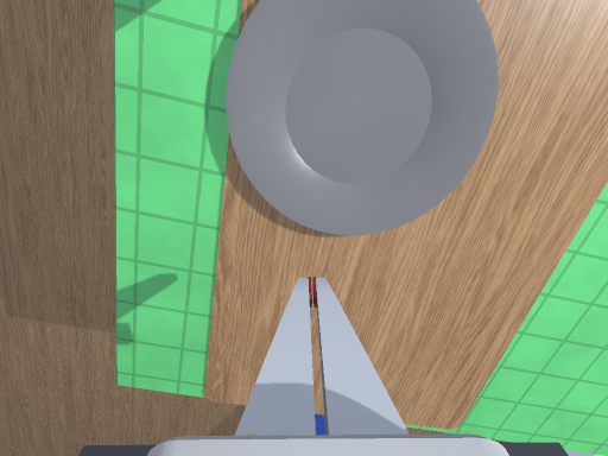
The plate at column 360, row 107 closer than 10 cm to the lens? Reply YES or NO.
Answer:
NO
